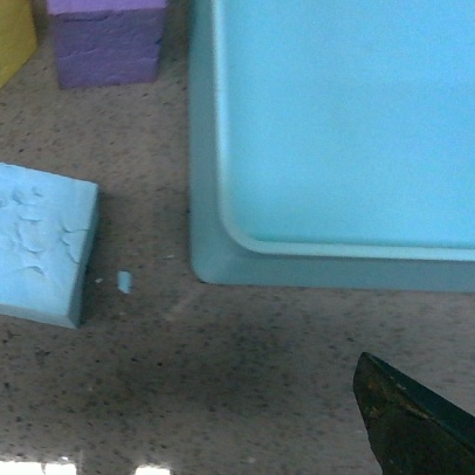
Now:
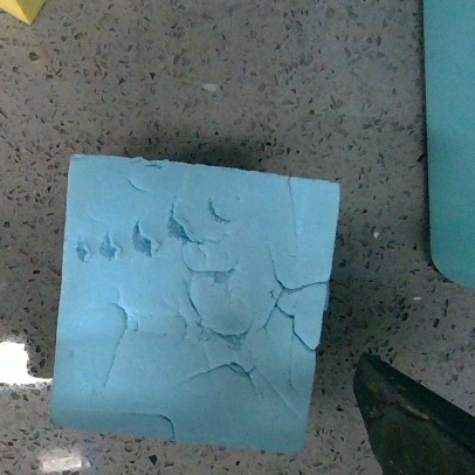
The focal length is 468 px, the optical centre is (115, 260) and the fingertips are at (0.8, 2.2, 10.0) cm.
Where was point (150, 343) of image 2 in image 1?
out of view
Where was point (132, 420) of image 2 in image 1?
out of view
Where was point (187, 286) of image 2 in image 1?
[17, 225]
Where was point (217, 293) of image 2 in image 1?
[31, 230]
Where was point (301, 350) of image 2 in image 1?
[70, 261]
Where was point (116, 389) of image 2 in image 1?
out of view
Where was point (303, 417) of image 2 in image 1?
[68, 296]
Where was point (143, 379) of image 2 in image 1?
out of view
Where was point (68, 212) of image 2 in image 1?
out of view
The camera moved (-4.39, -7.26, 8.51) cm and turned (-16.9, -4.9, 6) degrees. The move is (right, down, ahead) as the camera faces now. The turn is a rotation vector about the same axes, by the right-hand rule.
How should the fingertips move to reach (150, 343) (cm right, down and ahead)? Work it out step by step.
Match in image 1: out of view, so can't triangulate
Estimated depth ~ 10.0 cm
Right of the camera = (x - centre x) * depth / focal length = (150 - 115) * 10.0 / 468 = 0.7 cm
Down from the camera = (y - centre y) * depth / focal length = (343 - 260) * 10.0 / 468 = 1.8 cm
From the fingertips = (right, down, depth) - fingertips = (0.7, 1.8, 10.0) - (0.8, 2.2, 10.0) = (-0.1, -0.4, 0.0) cm
Between the fingers? yes
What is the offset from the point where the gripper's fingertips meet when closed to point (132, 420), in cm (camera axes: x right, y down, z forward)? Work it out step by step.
Match in image 1: out of view, so can't triangulate
Estimated depth ~ 10.1 cm
Right of the camera = (x - centre x) * depth / focal length = (132 - 115) * 10.1 / 468 = 0.4 cm
Down from the camera = (y - centre y) * depth / focal length = (420 - 260) * 10.1 / 468 = 3.5 cm
From the fingertips = (right, down, depth) - fingertips = (0.4, 3.5, 10.1) - (0.8, 2.2, 10.0) = (-0.4, 1.3, 0.1) cm
Between the fingers? maybe
